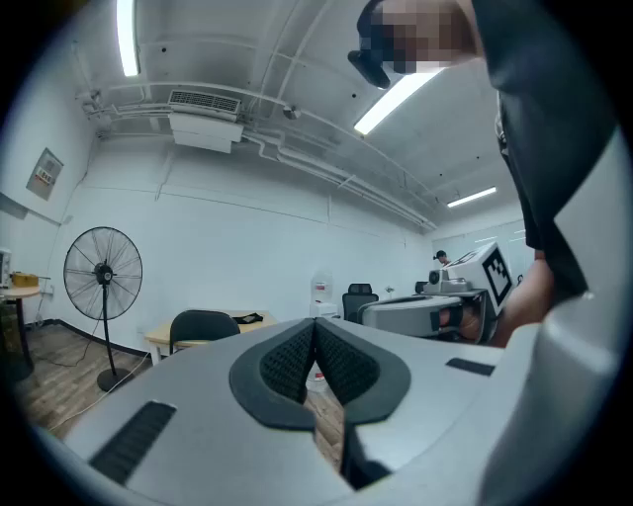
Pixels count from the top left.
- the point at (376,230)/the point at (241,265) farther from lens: point at (376,230)
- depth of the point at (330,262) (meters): 2.57
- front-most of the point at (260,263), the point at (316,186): point at (260,263)
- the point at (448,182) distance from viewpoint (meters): 3.30
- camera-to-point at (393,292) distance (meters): 3.11
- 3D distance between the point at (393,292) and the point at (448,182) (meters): 3.65
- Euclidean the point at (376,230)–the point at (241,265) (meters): 2.90
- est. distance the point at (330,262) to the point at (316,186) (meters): 1.47
